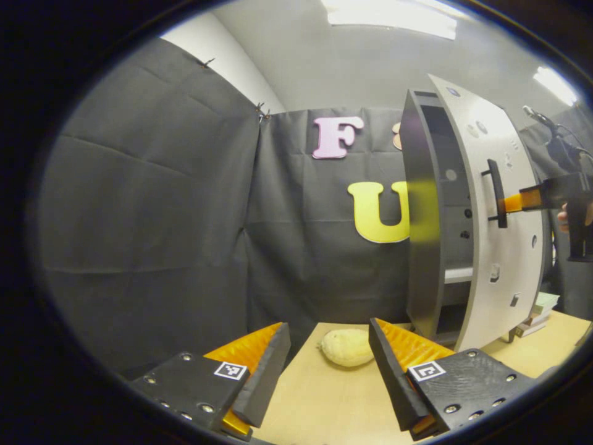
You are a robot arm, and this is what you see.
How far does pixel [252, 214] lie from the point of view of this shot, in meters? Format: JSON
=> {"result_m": 0.964}
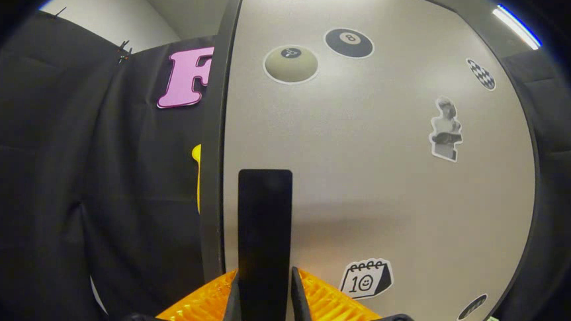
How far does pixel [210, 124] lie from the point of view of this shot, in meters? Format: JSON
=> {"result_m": 0.152}
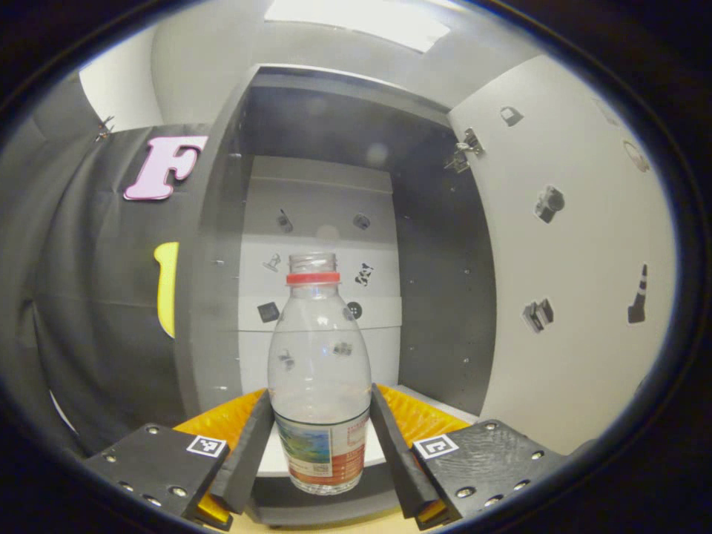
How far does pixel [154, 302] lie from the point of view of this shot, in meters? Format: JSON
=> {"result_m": 0.430}
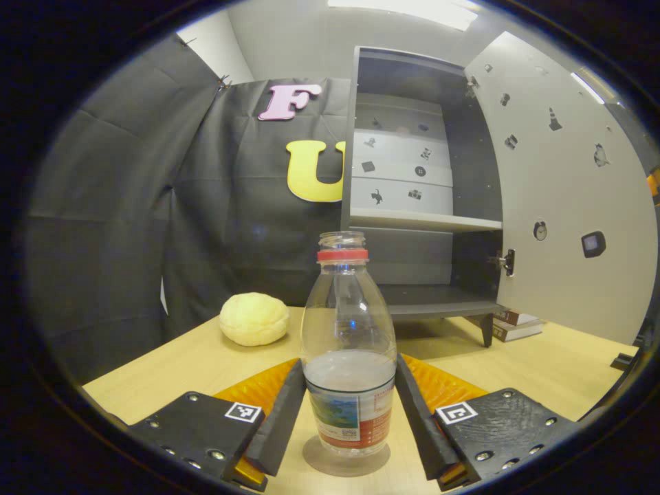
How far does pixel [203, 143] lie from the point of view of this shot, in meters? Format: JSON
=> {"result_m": 0.797}
